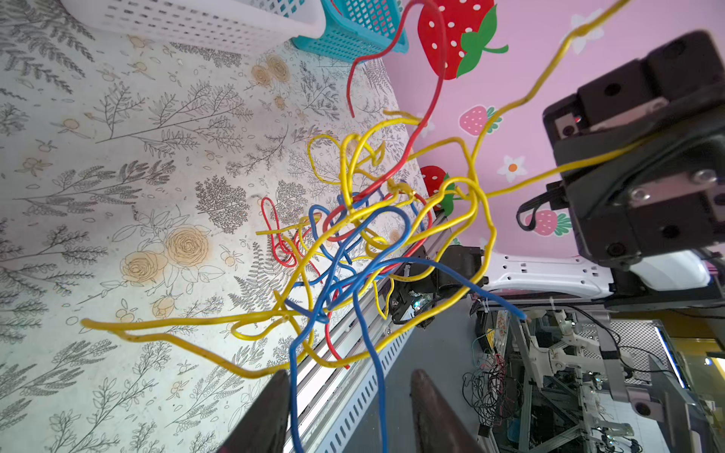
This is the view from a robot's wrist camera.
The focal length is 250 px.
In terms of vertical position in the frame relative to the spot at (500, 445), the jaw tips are further up.
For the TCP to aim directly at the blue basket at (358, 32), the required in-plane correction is 0.6 inches right and 6.9 inches up.
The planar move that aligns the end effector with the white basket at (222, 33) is 5.3 inches left and 5.9 inches up.
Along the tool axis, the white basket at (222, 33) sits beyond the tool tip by 11.0 inches.
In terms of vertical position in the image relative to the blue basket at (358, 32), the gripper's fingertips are further down.
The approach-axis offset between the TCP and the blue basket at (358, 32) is 16.0 inches.
